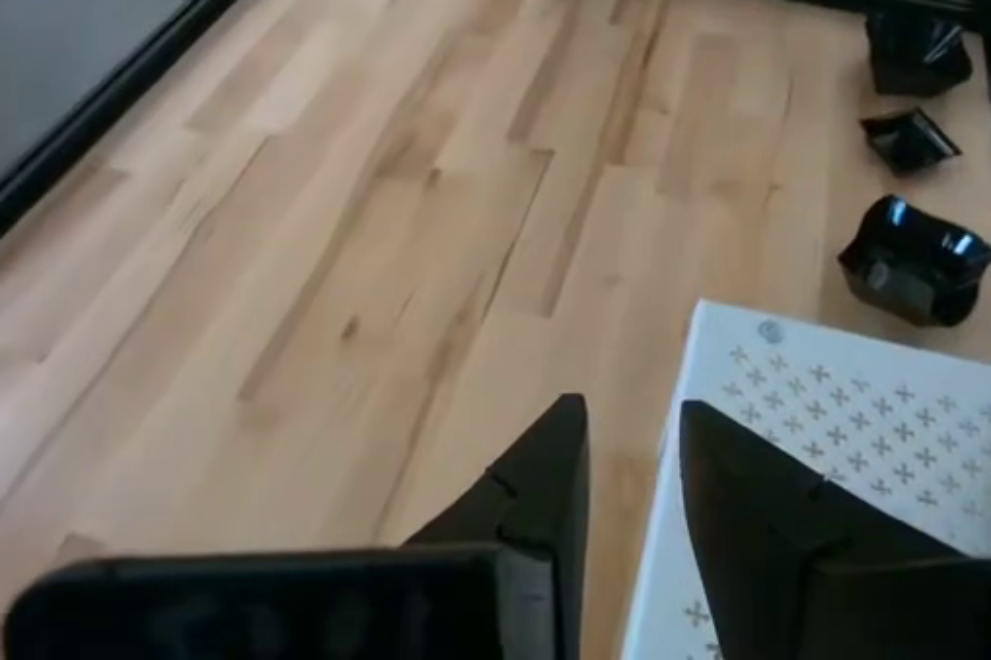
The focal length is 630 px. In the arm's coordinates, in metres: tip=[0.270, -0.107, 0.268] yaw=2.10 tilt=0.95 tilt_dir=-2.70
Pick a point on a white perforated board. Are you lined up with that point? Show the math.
White perforated board: at (914, 423)
Where the gripper would land, going straight down: (546, 639)
Error right in the image ≈ 0.124 m
Error up in the image ≈ 0.052 m
Image right, in the arm's axes = (cos(yaw), sin(yaw)) = (cos(2.10), sin(2.10)) = (-0.505, 0.863)
Image up, in the arm's axes = (-sin(yaw), cos(yaw)) = (-0.863, -0.505)
Move = error right × image right + error up × image up = 0.124 × (-0.505, 0.863) + 0.052 × (-0.863, -0.505) = (-0.107, 0.081) m
New position = tip + move = (0.270, -0.107) + (-0.107, 0.081) = (0.163, -0.026) m
Distance to move = √((-0.107)² + 0.081²) = 0.134 m
Lined up (within 0.02 m)? 0.134 ≥ 0.02, so no
